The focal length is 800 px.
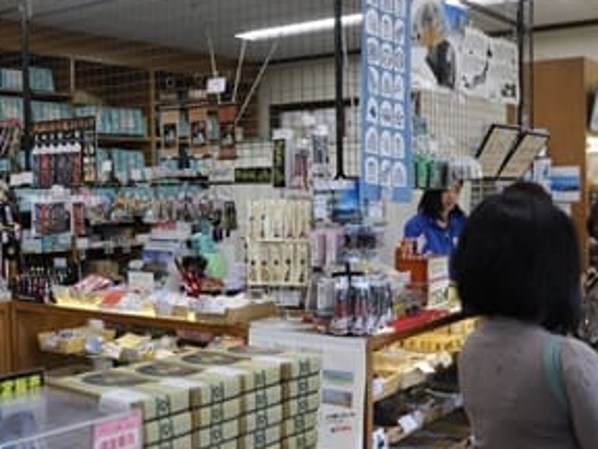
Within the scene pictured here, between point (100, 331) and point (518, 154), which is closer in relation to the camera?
point (100, 331)

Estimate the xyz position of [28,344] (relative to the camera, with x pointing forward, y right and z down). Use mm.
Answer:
(4093, -1421, 626)

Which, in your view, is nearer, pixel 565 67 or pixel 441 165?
pixel 441 165

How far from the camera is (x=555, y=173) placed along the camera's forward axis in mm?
6154

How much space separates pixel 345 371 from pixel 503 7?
584cm

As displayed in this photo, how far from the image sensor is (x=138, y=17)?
7.82 meters

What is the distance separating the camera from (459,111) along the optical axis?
16.4ft

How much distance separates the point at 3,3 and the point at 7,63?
81 centimetres

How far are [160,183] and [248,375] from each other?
316cm

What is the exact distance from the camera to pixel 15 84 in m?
7.77

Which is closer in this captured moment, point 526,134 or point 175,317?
point 175,317

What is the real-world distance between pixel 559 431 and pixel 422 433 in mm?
2359

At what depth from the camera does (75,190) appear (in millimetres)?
4655

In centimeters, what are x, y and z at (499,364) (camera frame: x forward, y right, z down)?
(160, 39, 27)

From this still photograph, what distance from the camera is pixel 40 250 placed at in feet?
14.8

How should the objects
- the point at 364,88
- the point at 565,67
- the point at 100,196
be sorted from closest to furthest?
the point at 364,88
the point at 100,196
the point at 565,67

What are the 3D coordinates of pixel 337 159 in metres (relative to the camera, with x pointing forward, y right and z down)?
(3.43, 0.16, -0.28)

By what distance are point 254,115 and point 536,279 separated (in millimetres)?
8318

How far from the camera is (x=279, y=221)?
3.49 m

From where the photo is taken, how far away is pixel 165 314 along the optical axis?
343 cm

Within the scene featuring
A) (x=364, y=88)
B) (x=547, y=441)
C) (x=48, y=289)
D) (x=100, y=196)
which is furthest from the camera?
(x=100, y=196)

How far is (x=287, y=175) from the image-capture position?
360cm

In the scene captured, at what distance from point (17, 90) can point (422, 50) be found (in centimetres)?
513
